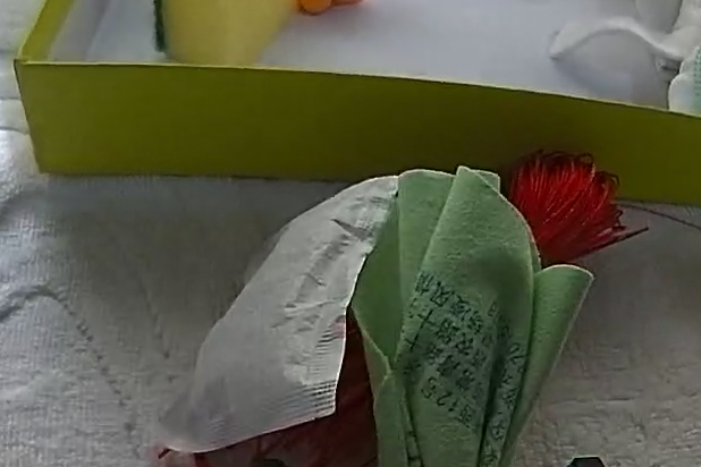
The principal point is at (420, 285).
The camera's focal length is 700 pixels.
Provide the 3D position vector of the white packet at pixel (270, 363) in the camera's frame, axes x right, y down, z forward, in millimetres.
(-24, 10, 106)
